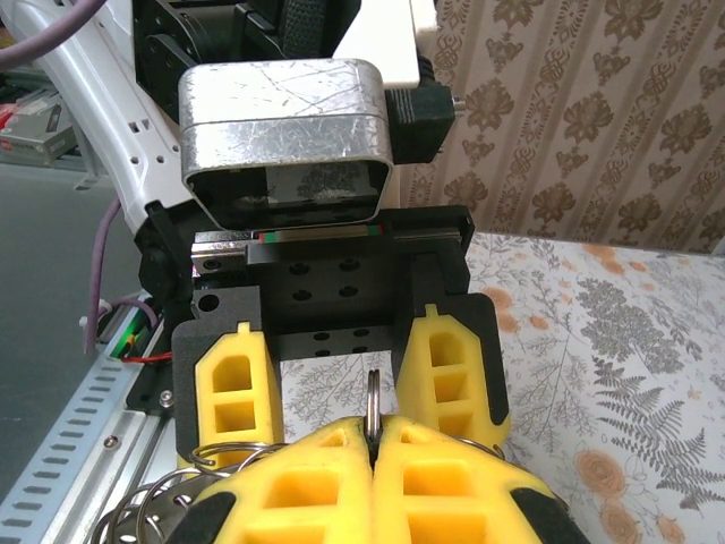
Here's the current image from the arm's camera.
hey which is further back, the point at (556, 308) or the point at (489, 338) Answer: The point at (556, 308).
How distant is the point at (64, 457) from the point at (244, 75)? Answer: About 372 millimetres.
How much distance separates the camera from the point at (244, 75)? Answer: About 87 millimetres.
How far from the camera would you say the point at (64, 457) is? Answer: About 336 millimetres.
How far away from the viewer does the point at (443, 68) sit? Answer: About 584 millimetres.
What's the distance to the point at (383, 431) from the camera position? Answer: About 83 millimetres.
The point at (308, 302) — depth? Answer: About 154 millimetres.
